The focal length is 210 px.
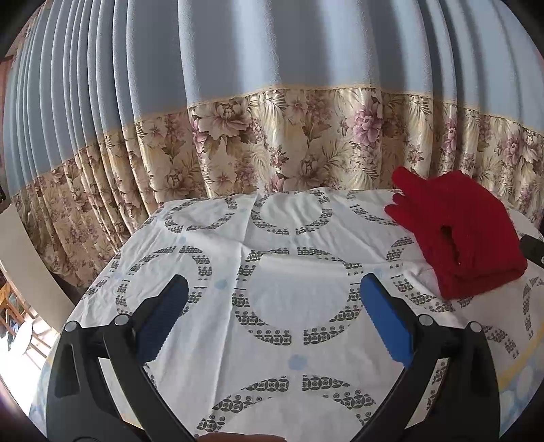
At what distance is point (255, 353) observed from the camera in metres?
0.18

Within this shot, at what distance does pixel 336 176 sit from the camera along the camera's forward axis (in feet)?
2.01

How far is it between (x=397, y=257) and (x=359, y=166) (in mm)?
326

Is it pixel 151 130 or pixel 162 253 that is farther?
pixel 151 130

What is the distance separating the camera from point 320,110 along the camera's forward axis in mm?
532

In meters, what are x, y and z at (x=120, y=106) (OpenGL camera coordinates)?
(-0.508, 0.371, -0.491)

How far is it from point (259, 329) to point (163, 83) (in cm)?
68.2

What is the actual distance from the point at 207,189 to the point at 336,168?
40.8 centimetres

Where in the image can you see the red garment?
(456, 235)

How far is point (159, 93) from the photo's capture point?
0.49m

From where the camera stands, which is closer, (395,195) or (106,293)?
(106,293)

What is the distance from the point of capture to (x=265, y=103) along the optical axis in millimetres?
473

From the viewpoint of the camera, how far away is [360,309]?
0.669 feet

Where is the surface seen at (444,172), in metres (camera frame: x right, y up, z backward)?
(0.537, 0.141, -0.481)

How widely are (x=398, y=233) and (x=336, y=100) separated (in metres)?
0.40

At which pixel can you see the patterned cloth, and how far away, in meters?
[272,245], 0.326 meters

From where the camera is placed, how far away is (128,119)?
0.52 m

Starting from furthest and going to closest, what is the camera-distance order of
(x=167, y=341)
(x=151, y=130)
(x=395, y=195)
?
(x=151, y=130), (x=395, y=195), (x=167, y=341)

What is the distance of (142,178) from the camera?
2.075 ft
